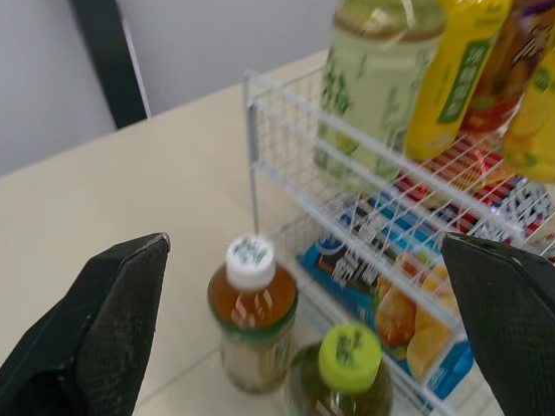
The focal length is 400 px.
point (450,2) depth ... 8.8 inches.
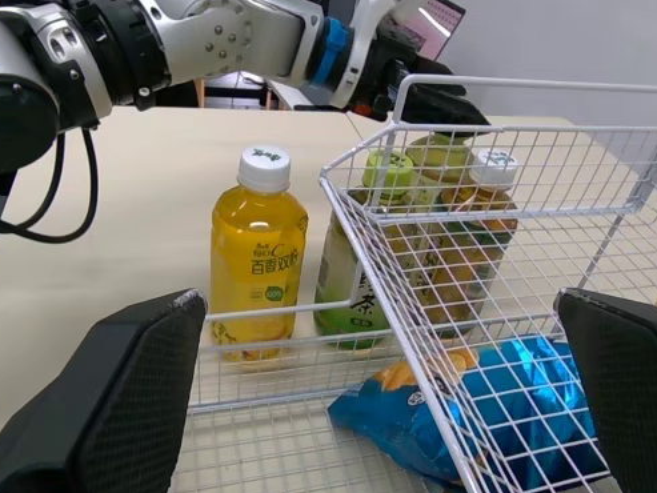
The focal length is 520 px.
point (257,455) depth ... 12.3 inches.
